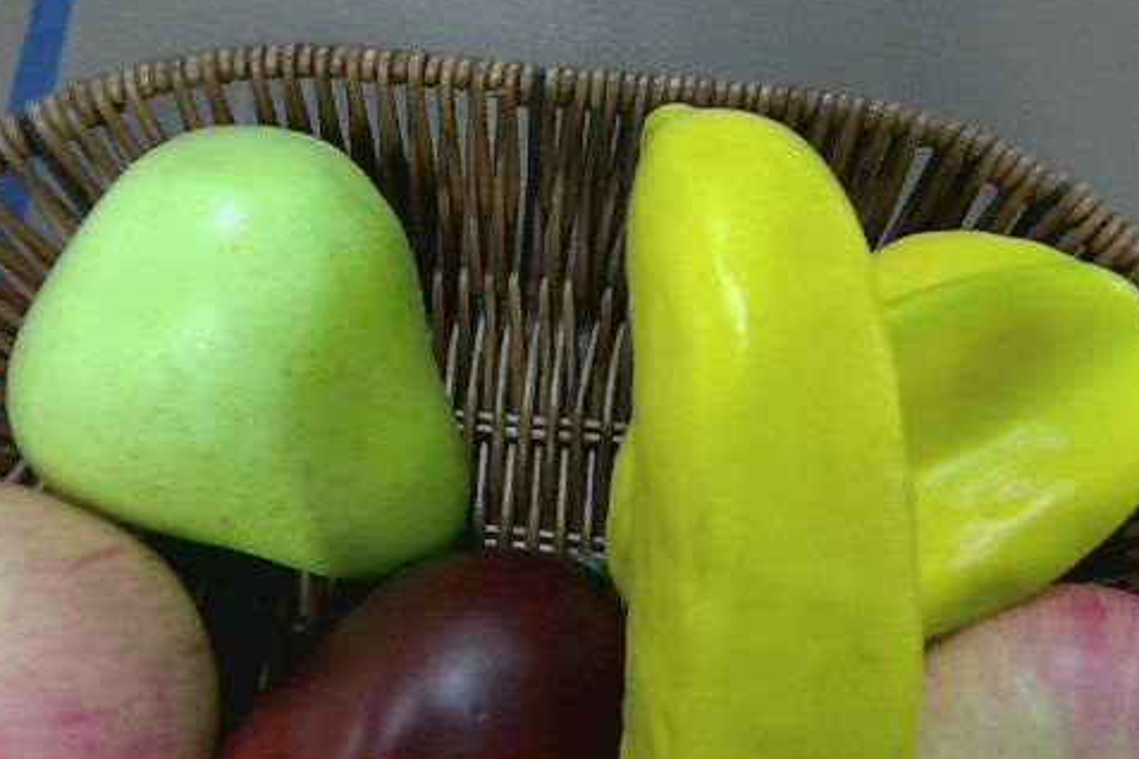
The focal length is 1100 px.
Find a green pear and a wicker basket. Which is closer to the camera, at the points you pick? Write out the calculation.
Green pear: at (225, 378), depth ≈ 17.1 cm
Wicker basket: at (502, 158), depth ≈ 23.5 cm
Comparison: 17.1 < 23.5
Closer: green pear
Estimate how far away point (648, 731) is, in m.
0.13
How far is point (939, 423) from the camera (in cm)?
16.8
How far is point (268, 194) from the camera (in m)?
0.18
